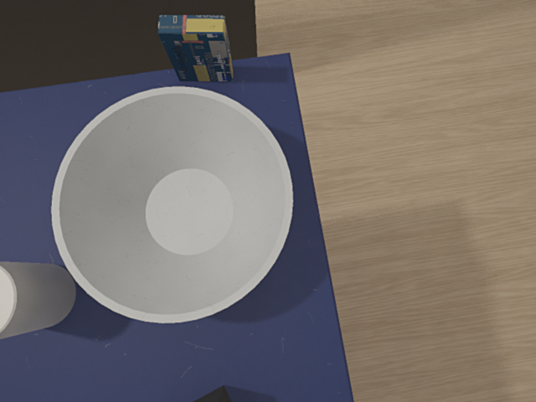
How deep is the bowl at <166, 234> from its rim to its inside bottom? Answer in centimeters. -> 5.0
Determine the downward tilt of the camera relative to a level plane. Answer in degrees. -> 79
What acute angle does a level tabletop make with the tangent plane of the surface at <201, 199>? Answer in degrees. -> 0
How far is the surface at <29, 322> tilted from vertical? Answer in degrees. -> 0
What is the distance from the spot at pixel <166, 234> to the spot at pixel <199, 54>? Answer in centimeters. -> 13.3
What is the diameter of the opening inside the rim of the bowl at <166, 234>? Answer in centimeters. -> 13.9
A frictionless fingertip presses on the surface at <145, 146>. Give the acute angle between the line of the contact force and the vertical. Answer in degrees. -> 53
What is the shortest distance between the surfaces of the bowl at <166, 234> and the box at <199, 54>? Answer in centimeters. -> 3.4
